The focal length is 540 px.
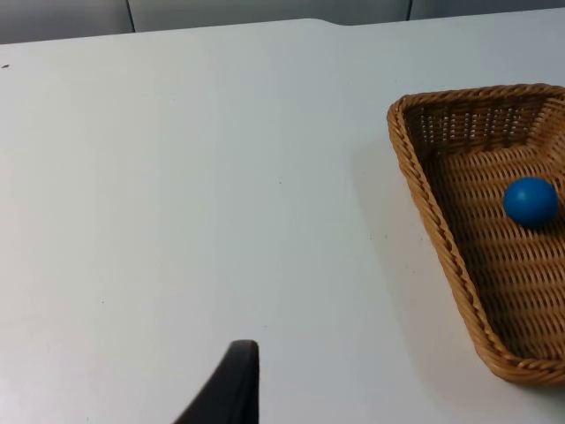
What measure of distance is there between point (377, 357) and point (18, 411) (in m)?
0.269

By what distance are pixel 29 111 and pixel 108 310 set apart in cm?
29.9

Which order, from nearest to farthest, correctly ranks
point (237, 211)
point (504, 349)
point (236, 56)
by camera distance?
point (504, 349) < point (237, 211) < point (236, 56)

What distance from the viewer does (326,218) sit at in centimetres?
51.8

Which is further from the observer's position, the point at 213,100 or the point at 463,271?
the point at 213,100

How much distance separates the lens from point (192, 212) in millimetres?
523

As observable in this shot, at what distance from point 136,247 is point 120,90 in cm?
24.5

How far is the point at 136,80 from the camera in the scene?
0.662 metres

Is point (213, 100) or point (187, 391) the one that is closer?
point (187, 391)

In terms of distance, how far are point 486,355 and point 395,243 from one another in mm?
153

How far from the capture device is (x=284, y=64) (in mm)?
685

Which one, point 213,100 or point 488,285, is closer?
point 488,285

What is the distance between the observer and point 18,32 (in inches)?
30.42

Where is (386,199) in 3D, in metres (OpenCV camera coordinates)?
(0.099, -0.022, 0.533)

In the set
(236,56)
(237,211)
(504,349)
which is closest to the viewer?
(504,349)

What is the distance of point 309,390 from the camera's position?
16.04 inches

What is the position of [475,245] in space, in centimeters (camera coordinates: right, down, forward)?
(16.8, 2.1, 48.4)

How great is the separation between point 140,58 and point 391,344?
483 mm

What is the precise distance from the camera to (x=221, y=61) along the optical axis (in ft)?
2.263

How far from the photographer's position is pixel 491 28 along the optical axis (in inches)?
28.94

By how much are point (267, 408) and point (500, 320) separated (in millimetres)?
198

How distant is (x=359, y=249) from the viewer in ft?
1.617

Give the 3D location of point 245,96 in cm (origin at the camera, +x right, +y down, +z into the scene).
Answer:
(-4.7, -14.8, 64.1)
